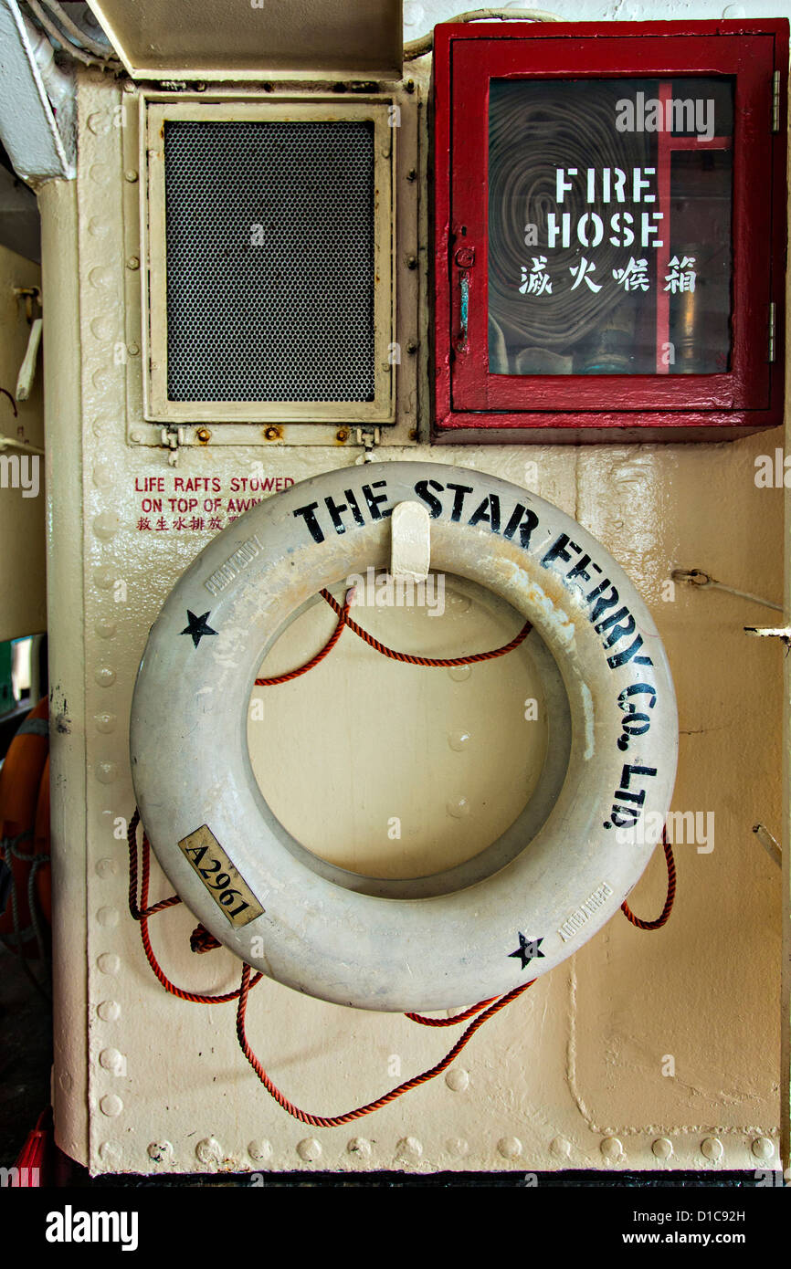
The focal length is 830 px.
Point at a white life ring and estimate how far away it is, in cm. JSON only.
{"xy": [470, 896], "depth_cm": 110.4}
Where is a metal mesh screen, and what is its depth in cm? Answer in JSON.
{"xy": [269, 260], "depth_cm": 120.4}
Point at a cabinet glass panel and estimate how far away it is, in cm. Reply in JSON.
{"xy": [611, 226], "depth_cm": 112.5}
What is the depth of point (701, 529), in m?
1.26
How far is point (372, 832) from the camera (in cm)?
126.2
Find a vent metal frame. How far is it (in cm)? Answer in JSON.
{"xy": [160, 277], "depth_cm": 120.3}
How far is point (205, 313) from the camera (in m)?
1.21
